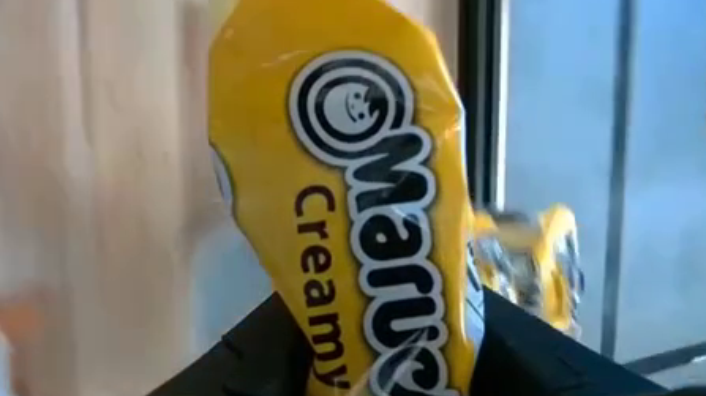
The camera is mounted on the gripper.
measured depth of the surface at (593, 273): 1732 mm
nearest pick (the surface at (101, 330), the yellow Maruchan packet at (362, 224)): the yellow Maruchan packet at (362, 224)
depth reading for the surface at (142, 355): 274 mm
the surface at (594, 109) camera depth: 1651 mm
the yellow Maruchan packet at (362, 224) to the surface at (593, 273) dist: 1862 mm
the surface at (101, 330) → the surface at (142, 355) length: 26 mm
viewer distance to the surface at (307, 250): 68 mm
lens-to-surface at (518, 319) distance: 84 mm
